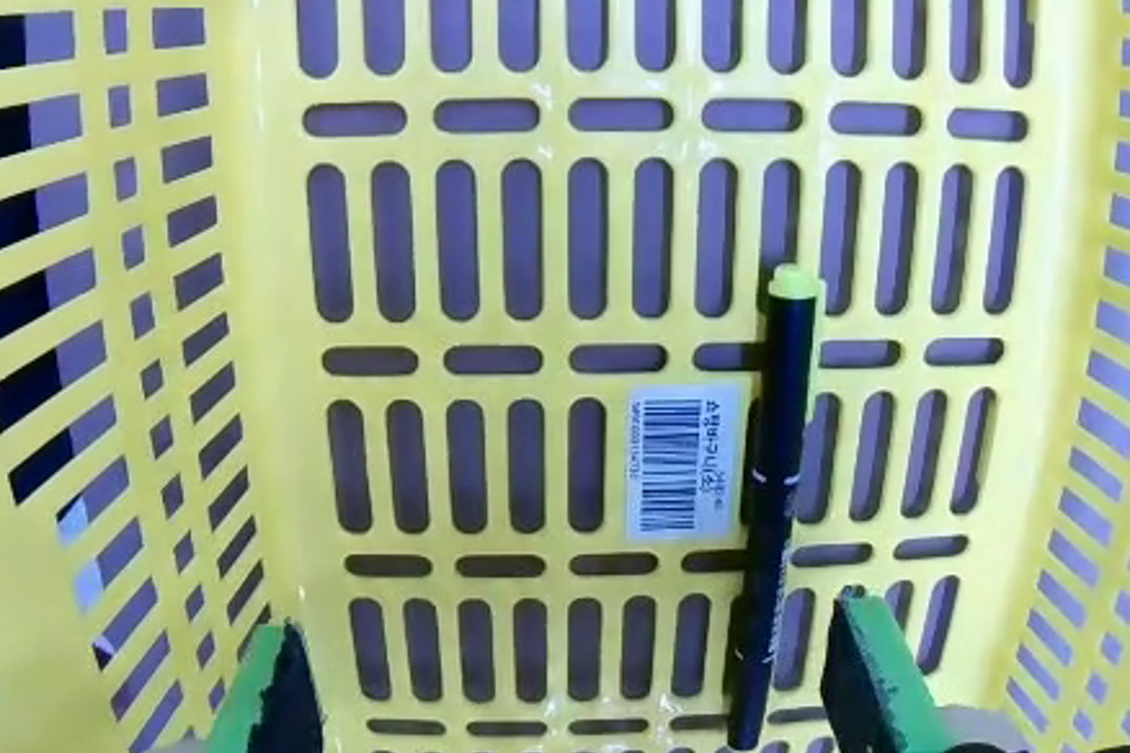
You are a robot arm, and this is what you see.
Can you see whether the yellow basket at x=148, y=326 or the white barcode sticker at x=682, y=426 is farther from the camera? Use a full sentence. Depth comparison of the yellow basket at x=148, y=326 and the white barcode sticker at x=682, y=426: the farther is the white barcode sticker.
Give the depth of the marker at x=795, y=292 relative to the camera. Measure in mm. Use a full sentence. From the lens, the marker at x=795, y=292 is about 188mm away.
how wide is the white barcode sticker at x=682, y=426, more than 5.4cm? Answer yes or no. no
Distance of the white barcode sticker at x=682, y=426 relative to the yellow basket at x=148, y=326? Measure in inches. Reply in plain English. Straight-line distance, the yellow basket at x=148, y=326 to the white barcode sticker at x=682, y=426: 4.6in.
